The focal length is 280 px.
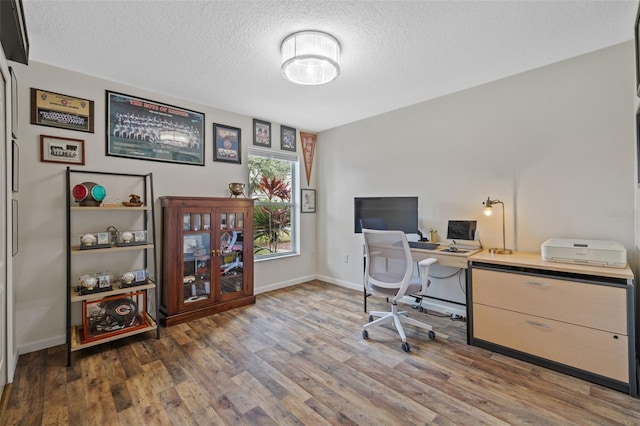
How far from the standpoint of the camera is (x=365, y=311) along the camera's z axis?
3160mm

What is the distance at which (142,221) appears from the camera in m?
2.91

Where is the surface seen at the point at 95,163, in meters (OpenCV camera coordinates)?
(-2.14, -0.47, 2.66)

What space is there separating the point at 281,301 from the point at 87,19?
10.3ft

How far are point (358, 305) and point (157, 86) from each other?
128 inches

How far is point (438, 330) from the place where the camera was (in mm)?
2684

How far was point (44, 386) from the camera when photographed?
73.8 inches

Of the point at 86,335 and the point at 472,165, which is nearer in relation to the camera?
the point at 86,335

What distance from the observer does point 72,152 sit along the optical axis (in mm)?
2533

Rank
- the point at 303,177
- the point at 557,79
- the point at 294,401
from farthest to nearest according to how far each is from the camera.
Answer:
the point at 303,177 > the point at 557,79 > the point at 294,401

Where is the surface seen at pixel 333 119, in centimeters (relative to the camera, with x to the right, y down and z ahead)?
(19, -132, 396)

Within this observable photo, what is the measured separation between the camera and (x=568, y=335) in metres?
1.93

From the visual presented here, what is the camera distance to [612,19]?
188 cm

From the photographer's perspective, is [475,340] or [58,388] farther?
[475,340]

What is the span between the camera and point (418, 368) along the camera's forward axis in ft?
6.76

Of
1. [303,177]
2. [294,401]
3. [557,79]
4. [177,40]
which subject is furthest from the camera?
[303,177]

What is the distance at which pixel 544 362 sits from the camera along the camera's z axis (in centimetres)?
202

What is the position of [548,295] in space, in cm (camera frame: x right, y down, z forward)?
(165, 59, 201)

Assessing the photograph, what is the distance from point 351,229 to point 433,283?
137 cm

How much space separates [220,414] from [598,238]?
307cm

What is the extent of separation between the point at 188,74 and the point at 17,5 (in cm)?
118

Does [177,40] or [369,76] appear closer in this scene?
[177,40]

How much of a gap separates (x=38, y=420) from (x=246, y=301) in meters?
1.96
